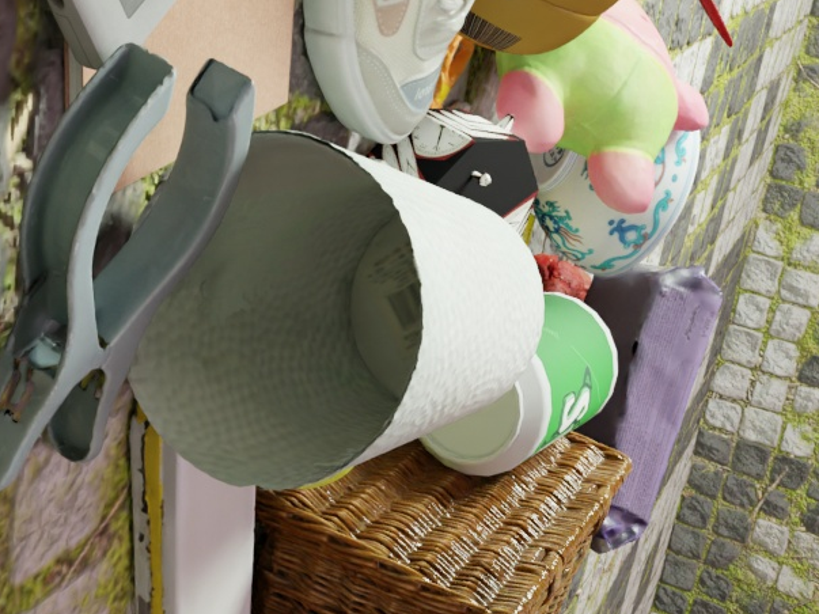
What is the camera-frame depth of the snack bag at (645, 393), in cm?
86.9
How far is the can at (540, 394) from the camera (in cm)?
73.5
